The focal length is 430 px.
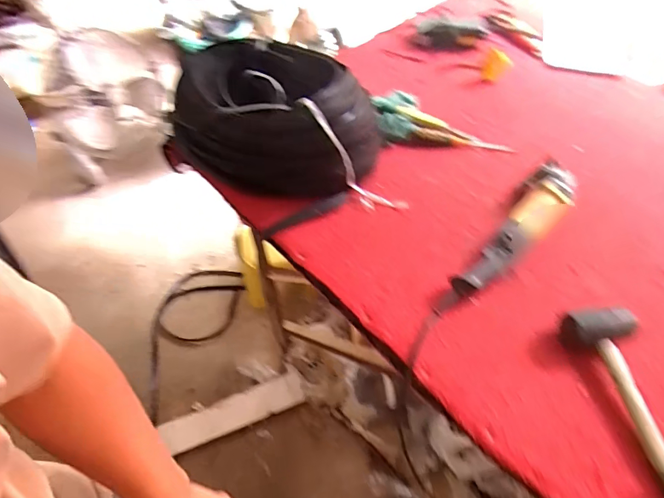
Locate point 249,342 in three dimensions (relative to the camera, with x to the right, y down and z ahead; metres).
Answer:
(-0.305, 0.347, 1.571)

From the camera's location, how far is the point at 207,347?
1568 millimetres

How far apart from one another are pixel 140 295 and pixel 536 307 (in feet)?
4.90

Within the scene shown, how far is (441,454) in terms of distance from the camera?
1.06 m

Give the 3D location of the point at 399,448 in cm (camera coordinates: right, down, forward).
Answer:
(18.1, 53.6, 114.3)

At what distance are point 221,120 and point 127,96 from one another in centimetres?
148.3

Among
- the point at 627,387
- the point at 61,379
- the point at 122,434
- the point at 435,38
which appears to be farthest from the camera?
the point at 435,38

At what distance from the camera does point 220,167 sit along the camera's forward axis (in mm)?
886

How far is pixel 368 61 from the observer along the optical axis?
3.923 ft

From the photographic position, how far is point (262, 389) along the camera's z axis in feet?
4.75

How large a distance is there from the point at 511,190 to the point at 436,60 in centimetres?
47.9

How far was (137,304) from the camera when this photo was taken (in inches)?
66.05

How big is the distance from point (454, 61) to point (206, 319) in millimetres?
1219

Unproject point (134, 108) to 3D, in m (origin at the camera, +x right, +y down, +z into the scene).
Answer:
(-0.952, -0.676, 2.050)

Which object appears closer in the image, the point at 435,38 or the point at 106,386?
the point at 106,386

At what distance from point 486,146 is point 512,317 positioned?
1.397ft

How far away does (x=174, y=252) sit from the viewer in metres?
1.80

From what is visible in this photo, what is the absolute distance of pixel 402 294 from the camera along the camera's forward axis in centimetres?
72.9

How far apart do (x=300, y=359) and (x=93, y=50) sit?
1637 millimetres

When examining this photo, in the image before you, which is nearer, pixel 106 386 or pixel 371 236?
pixel 106 386

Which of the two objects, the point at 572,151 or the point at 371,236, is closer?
the point at 371,236

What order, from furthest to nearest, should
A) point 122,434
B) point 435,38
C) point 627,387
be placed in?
point 435,38, point 627,387, point 122,434

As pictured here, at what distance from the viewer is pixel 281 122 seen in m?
0.79
